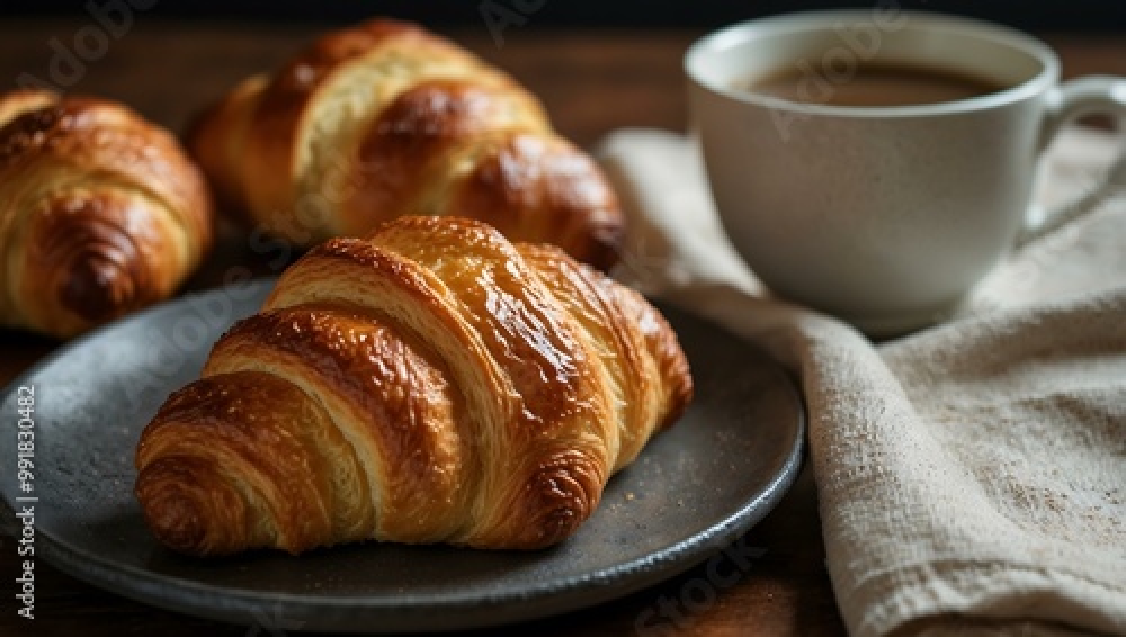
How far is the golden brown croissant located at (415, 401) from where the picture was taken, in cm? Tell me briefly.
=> Its depth is about 55.7 cm.
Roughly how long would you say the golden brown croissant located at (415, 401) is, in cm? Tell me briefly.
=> I'd put the golden brown croissant located at (415, 401) at 13.5 cm.
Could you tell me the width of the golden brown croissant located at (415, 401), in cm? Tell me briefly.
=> I'd put it at 7.7 cm.
